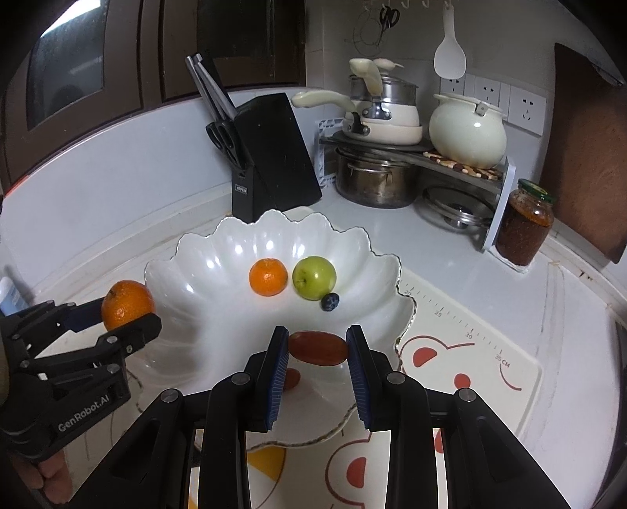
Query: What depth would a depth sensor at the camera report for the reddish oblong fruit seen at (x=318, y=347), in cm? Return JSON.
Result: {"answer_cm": 11.1}
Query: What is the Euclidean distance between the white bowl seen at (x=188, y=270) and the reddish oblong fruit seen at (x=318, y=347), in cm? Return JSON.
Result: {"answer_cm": 23.4}
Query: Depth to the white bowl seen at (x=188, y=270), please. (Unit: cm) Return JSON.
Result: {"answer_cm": 27.6}
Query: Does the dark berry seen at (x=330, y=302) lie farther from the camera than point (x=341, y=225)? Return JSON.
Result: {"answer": false}
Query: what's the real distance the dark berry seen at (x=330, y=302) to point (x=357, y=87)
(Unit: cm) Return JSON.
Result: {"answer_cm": 42.7}
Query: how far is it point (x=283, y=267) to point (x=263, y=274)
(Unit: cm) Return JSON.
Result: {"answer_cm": 2.4}
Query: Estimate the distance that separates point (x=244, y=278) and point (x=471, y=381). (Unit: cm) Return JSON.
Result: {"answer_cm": 29.6}
